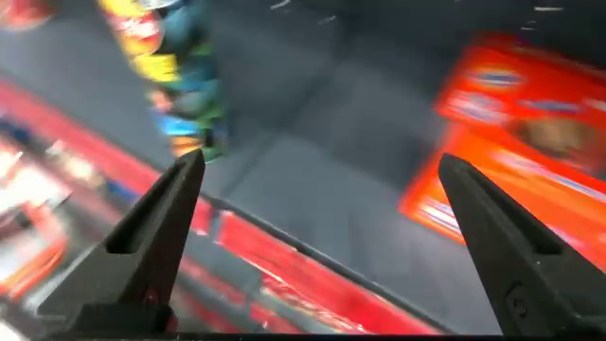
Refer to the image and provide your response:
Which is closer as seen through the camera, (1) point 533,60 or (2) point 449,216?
(2) point 449,216

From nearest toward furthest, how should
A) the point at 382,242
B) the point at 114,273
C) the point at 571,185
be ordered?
the point at 114,273
the point at 571,185
the point at 382,242

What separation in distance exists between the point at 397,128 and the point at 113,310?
15.27 inches

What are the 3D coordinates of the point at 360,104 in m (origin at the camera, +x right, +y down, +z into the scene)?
(0.080, -0.089, 0.423)

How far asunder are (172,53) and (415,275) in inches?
11.78

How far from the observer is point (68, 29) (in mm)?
468

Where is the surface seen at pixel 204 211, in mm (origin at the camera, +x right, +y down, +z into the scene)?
(-100, 43, 321)

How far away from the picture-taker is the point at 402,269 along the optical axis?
292 mm

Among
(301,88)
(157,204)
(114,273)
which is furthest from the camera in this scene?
(301,88)

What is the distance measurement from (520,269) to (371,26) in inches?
16.86

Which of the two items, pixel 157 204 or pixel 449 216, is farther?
pixel 449 216

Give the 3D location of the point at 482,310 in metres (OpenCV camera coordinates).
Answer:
(0.161, 0.125, 0.275)

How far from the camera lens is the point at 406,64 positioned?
455 mm

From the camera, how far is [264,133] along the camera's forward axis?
378mm

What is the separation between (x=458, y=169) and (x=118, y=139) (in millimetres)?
375

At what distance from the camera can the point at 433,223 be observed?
1.010 feet

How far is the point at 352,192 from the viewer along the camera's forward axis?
33.9cm

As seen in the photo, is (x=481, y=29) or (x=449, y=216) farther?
(x=481, y=29)

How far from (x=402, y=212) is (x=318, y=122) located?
152mm

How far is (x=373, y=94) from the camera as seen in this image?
43.7 centimetres

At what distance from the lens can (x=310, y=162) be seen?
0.359 metres

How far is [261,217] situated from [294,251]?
0.153ft

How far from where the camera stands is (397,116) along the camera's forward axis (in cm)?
41.5
